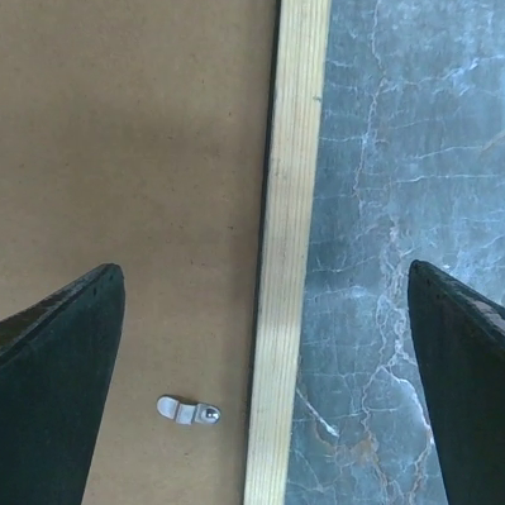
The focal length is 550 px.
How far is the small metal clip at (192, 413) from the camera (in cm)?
19.5
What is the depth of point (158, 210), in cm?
18.3
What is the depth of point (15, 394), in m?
0.085
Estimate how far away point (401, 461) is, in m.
0.211
